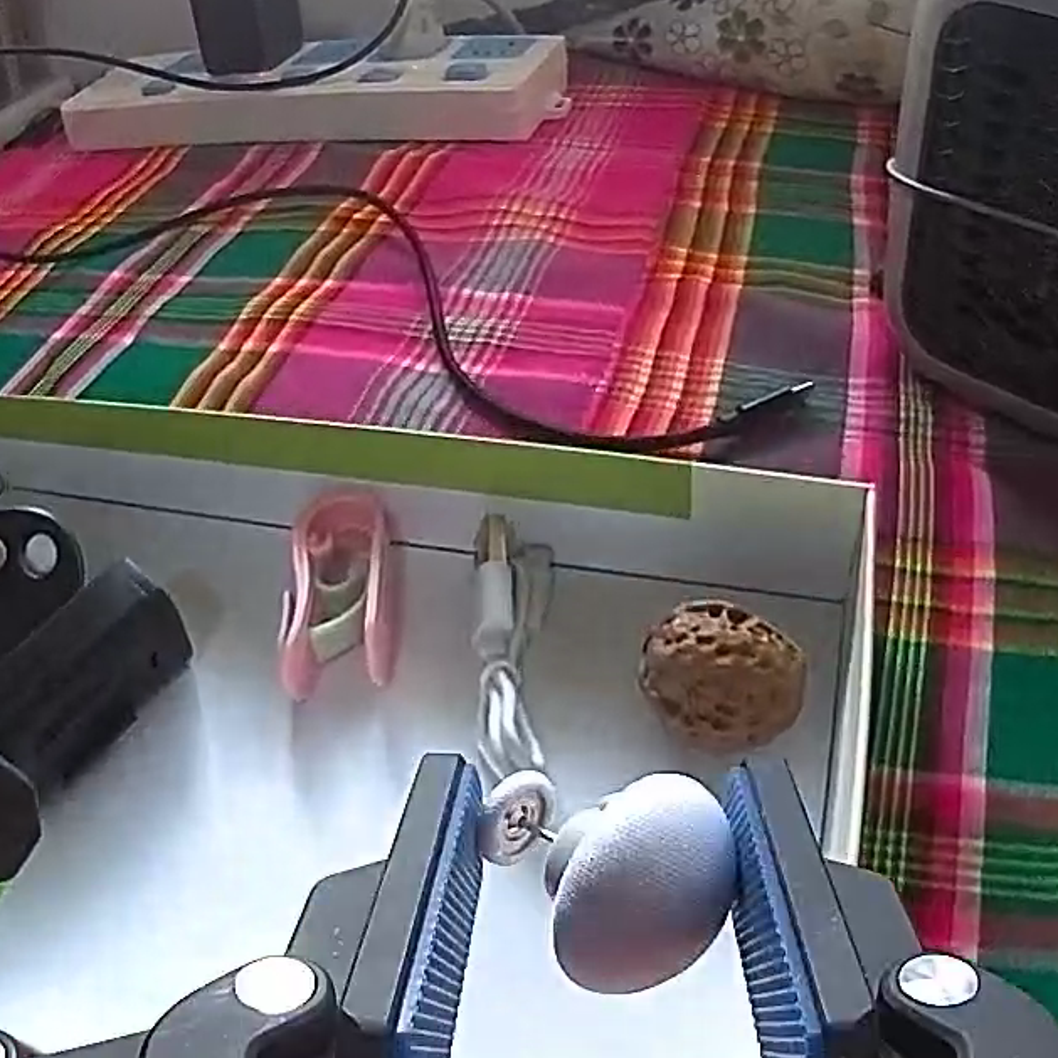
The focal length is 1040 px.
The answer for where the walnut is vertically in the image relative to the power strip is down.
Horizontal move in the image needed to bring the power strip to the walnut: right.
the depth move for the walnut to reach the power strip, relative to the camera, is farther
